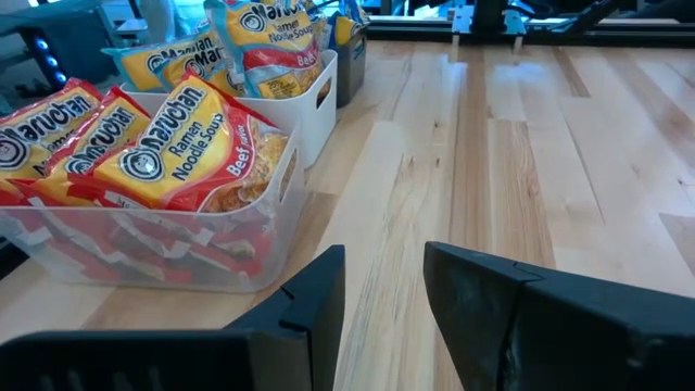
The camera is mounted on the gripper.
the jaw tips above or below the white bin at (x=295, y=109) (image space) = below
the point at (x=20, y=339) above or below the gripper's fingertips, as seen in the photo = below
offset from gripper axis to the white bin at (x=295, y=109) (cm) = left: 5.9; up: 2.5
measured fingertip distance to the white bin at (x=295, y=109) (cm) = 22.8
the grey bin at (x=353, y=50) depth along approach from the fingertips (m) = 0.384
